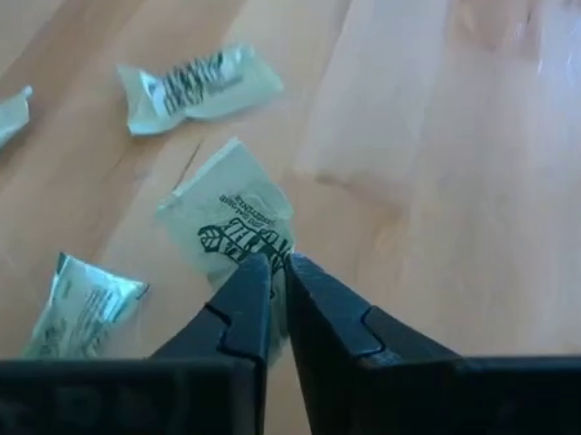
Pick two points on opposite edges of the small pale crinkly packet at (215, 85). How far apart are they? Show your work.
Actual span ≈ 5.7 cm
Edges: (128, 101), (275, 75)
Span in pixels = sqrt((275 - 128)^2 + (101 - 75)^2) = 149 px
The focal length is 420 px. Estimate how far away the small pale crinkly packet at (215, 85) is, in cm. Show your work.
Distance from the camera = focal length * actual span / span in pixels = 420 * 5.7 / 149 = 16.1 cm
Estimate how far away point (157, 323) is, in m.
0.12
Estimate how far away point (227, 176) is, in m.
0.14
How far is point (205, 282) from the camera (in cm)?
12.9
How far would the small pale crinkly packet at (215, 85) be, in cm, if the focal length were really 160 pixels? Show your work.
Distance from the camera = focal length * actual span / span in pixels = 160 * 5.7 / 149 = 6.1 cm
